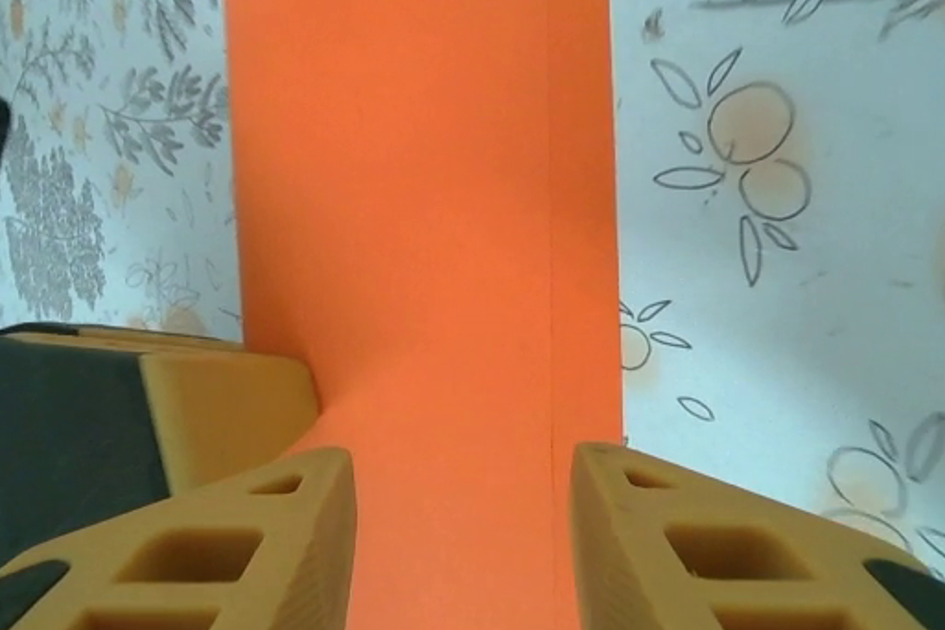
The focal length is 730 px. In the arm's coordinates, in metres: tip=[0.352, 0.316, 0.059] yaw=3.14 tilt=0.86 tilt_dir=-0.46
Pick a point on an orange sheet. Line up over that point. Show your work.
Orange sheet: pixel (422, 76)
Where the gripper would land: (643, 399)
Gap right in the picture ≈ -0.048 m
Gap up in the picture ≈ 0.056 m
Picture right, in the arm's axes = (cos(yaw), sin(yaw)) = (cos(3.14), sin(3.14)) = (-1.000, 0.002)
Picture up, in the arm's axes = (-sin(yaw), cos(yaw)) = (-0.002, -1.000)
Move = gap right × picture right + gap up × picture up = -0.048 × (-1.000, 0.002) + 0.056 × (-0.002, -1.000) = (0.048, -0.056) m
Goal = tip + move = (0.352, 0.316) + (0.048, -0.056) = (0.400, 0.260) m
Length of the move = √(0.048² + (-0.056)²) = 0.074 m
Lined up already (within 0.02 m)? 0.074 ≥ 0.02, so no
